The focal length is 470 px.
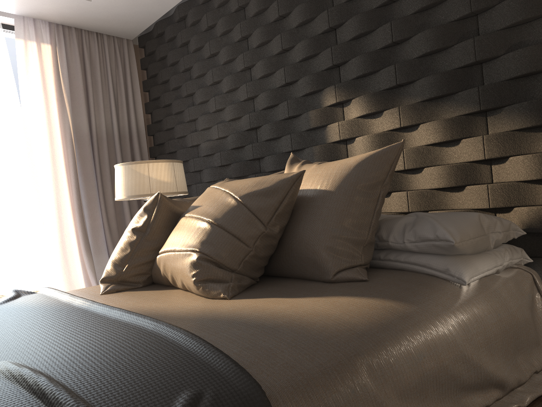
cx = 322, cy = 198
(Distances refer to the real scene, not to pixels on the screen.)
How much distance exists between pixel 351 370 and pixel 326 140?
172 centimetres

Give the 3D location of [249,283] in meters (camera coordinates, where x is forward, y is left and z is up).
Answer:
(1.59, 0.25, -0.29)

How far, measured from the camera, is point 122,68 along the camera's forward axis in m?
4.25

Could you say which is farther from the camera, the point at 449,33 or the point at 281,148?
the point at 281,148

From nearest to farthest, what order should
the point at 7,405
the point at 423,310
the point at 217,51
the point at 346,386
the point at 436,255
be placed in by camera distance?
the point at 7,405 → the point at 346,386 → the point at 423,310 → the point at 436,255 → the point at 217,51

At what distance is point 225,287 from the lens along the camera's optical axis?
1.49 m

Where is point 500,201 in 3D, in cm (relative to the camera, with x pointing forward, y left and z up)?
(186, -71, -1)

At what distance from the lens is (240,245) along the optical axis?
62.0 inches

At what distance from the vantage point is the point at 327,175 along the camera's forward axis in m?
1.70

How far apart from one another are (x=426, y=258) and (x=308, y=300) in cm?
48

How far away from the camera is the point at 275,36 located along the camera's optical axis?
111 inches

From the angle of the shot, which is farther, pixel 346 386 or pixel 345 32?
pixel 345 32

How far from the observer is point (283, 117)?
2.81 meters

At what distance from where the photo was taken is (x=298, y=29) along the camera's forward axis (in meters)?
2.68

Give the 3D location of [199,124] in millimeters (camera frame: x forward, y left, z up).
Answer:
(3534, 928, 565)

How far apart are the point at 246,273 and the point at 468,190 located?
100cm

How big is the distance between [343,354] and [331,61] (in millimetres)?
1787

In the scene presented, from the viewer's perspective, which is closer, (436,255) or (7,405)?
(7,405)

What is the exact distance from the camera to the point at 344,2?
2.40 meters

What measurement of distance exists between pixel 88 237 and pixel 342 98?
256 centimetres

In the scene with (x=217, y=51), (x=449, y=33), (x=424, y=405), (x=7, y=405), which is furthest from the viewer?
(x=217, y=51)

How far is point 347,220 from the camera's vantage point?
1.62 meters

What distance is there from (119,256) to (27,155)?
2284mm
